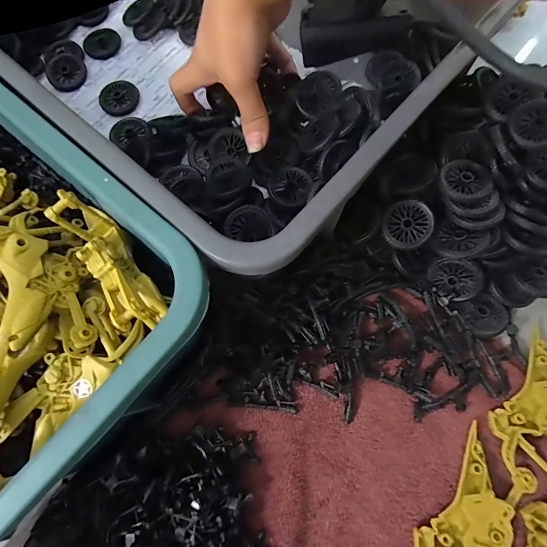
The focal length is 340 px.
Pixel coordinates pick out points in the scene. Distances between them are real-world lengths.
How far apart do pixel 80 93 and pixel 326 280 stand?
30.7 centimetres

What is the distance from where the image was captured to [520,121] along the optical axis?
25.2 cm

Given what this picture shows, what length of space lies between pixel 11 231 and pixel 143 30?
0.27 meters

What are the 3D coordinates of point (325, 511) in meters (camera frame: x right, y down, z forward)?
(0.035, 0.159, 0.224)

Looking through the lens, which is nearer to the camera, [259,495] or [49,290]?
[49,290]

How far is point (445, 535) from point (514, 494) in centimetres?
5.3

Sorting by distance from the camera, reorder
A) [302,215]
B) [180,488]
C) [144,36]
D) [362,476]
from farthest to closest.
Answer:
[144,36] → [362,476] → [180,488] → [302,215]

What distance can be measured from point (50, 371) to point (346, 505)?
20.7 cm

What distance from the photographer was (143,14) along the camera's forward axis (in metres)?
0.35

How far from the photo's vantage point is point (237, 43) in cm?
21.5

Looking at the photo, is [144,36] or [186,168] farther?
[144,36]

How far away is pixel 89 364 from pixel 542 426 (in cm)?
29.7

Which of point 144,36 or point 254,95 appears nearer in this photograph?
point 254,95

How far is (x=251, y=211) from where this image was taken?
0.25m

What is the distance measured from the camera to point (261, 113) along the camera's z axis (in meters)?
0.26

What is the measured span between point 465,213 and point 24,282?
0.949 feet

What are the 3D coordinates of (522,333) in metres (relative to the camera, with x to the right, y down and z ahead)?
(0.194, 0.047, 0.262)

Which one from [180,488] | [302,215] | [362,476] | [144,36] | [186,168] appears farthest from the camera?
[144,36]

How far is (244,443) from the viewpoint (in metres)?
0.23

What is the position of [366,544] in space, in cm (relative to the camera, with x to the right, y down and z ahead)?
(6.1, 17.6, 21.8)

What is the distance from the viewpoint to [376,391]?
0.25 metres

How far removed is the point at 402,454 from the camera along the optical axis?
0.23 metres

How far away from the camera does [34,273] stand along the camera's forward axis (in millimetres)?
195
